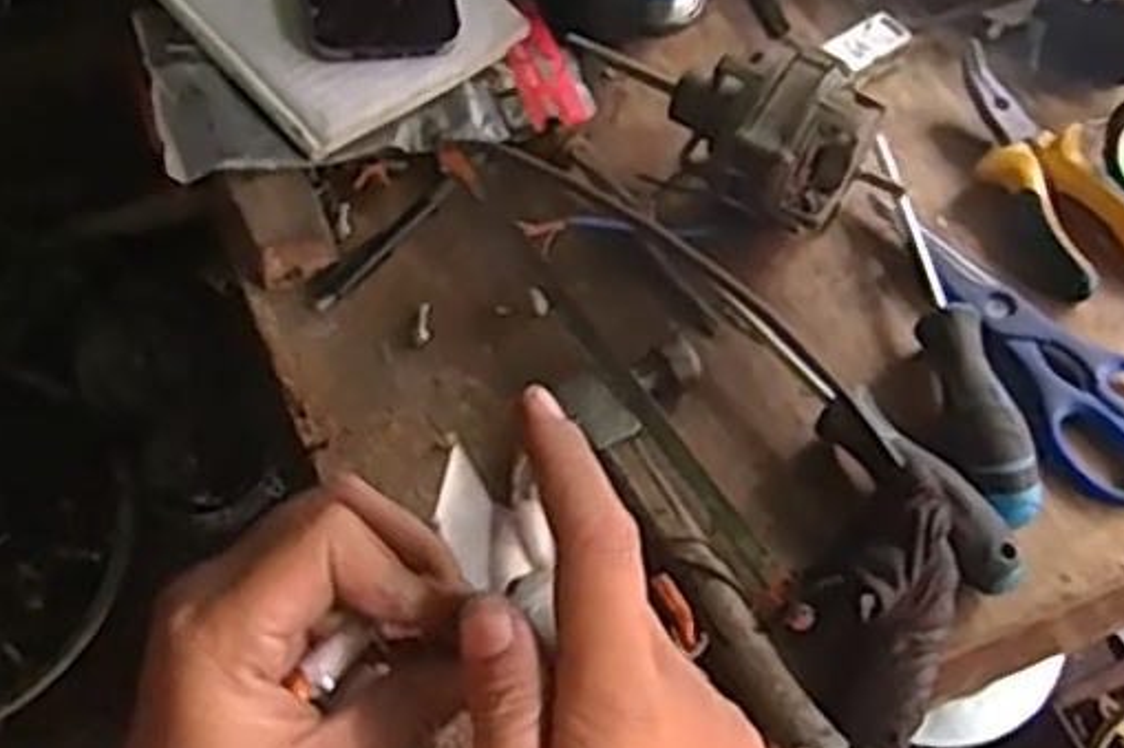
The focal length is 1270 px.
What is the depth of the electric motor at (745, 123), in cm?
65.7
